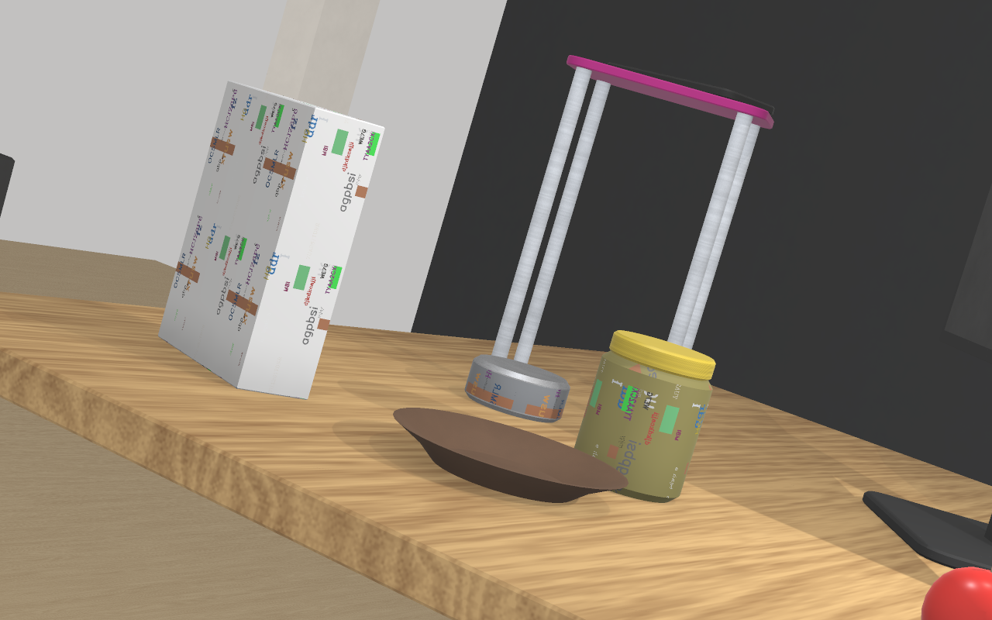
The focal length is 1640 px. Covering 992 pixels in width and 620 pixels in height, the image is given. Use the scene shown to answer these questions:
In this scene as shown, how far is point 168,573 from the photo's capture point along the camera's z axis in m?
3.031

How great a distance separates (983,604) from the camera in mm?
905

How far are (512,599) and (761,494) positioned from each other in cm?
53.7

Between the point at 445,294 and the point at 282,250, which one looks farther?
the point at 445,294

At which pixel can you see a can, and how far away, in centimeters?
(517, 388), 133.6 centimeters

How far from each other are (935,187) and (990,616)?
3576 mm

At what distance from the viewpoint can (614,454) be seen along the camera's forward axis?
1.138 metres

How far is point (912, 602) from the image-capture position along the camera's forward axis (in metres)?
1.069

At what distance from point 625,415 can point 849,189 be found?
3.590 metres

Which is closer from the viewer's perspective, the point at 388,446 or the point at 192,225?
the point at 388,446

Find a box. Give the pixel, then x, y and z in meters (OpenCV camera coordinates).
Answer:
(269, 239), at (-0.154, -0.048, 1.115)

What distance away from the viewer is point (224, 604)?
2950mm

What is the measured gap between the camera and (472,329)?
6.022 m

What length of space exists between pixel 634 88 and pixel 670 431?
0.457 metres

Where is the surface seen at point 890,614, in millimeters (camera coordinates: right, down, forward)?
(244, 189, 1012)

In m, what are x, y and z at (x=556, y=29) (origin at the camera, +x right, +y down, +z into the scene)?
(0.220, -1.015, 5.931)

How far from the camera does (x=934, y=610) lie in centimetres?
92.0

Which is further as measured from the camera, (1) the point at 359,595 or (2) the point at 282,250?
(1) the point at 359,595

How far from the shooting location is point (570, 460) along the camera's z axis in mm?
1130
